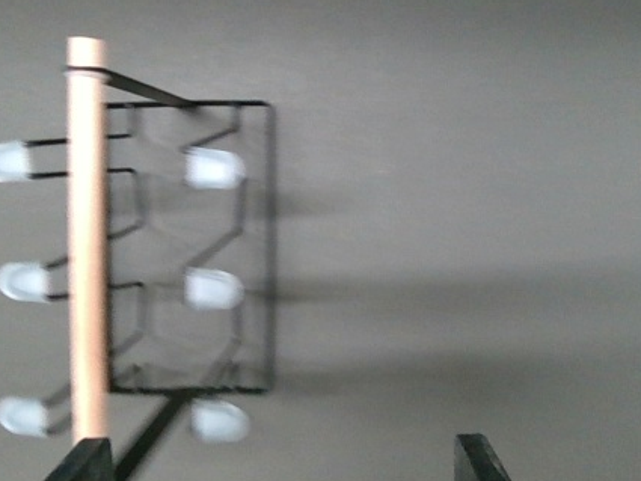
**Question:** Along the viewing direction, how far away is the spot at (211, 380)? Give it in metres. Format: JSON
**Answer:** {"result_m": 0.466}

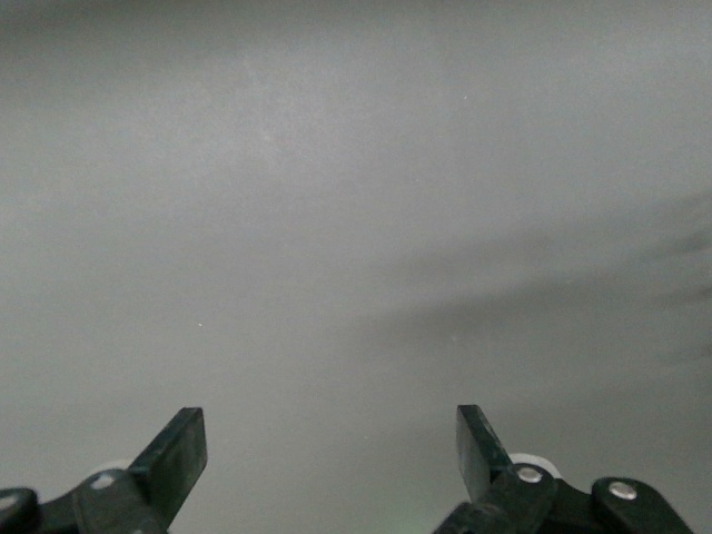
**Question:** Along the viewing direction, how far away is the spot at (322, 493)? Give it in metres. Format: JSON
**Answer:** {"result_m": 0.607}

